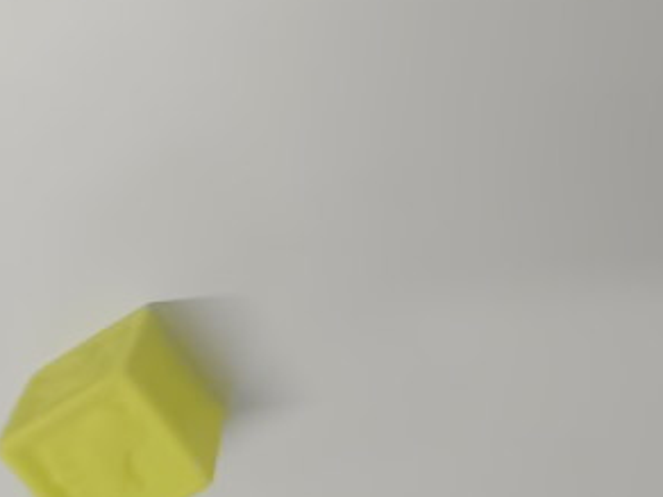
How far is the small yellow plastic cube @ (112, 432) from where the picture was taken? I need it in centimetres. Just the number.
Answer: 41.1
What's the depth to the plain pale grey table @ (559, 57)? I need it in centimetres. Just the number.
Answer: 41.2
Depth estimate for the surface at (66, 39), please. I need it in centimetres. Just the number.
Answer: 41.3
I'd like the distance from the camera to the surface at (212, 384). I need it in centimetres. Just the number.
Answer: 45.9
